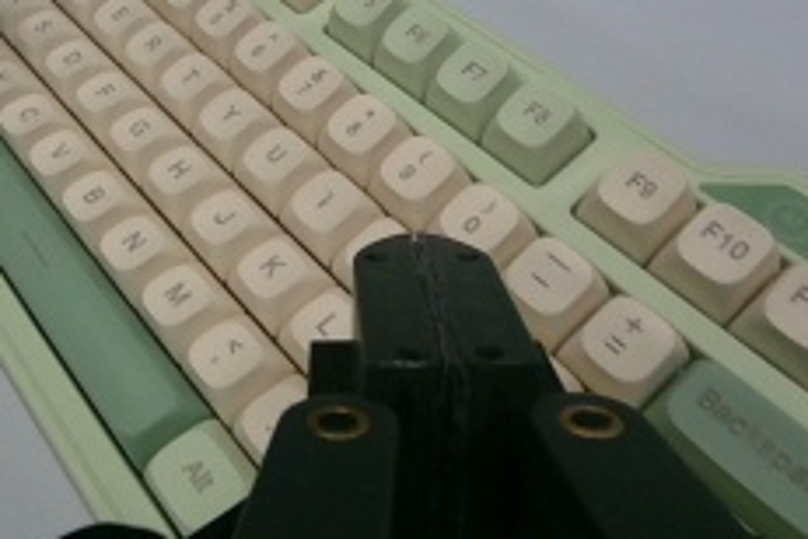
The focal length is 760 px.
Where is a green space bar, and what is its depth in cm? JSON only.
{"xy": [145, 400], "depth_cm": 15.2}
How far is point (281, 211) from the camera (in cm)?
17.5
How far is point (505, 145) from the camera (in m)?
0.169
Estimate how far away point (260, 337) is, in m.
0.157
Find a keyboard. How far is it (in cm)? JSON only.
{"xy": [173, 103], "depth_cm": 19.6}
